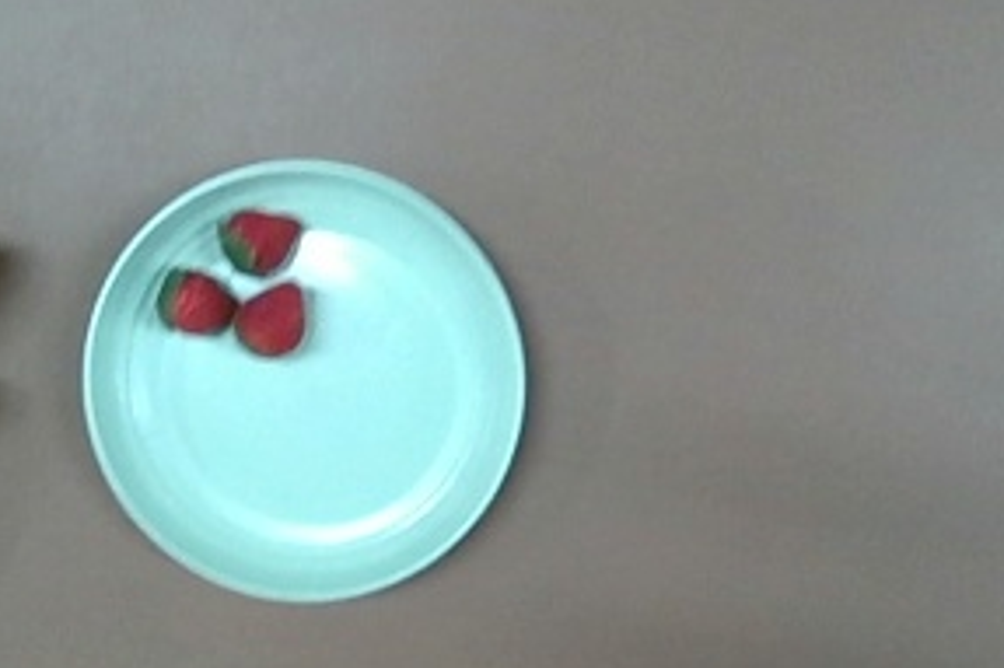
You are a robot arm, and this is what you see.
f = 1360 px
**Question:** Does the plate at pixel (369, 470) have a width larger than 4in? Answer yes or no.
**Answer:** yes

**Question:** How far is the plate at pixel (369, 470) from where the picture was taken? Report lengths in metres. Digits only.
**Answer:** 0.634

